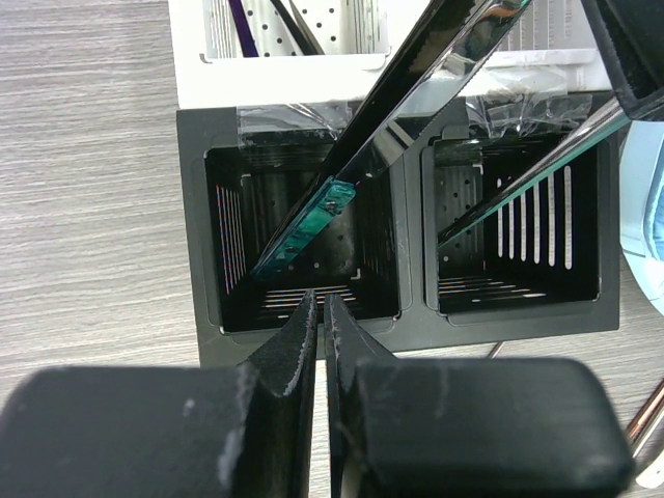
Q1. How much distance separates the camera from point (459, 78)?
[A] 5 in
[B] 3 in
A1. [A] 5 in

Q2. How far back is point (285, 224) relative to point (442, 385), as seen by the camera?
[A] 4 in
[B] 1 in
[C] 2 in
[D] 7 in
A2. [D] 7 in

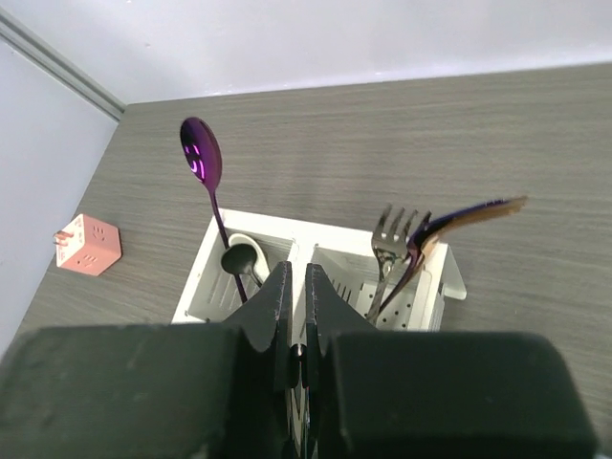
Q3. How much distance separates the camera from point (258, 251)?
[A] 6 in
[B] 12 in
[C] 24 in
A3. [B] 12 in

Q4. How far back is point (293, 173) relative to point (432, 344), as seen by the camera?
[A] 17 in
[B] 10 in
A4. [A] 17 in

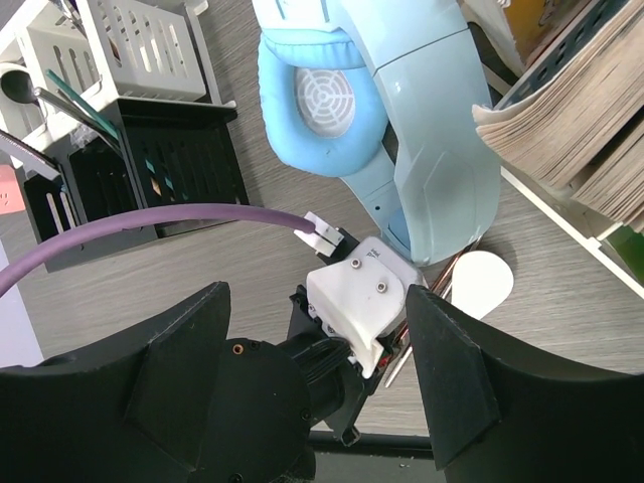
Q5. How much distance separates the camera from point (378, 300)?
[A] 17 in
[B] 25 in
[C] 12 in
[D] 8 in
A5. [D] 8 in

